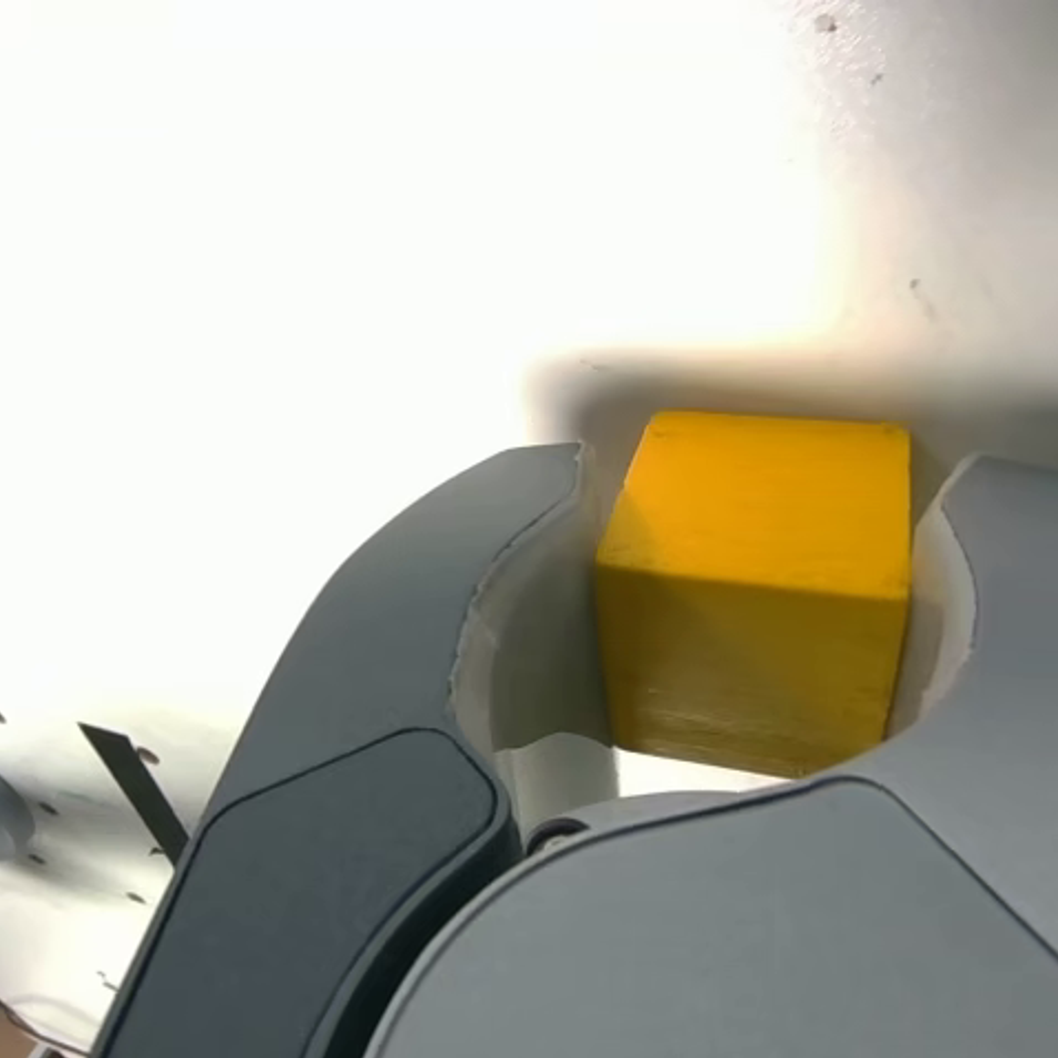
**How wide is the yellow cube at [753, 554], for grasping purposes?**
3.8 cm

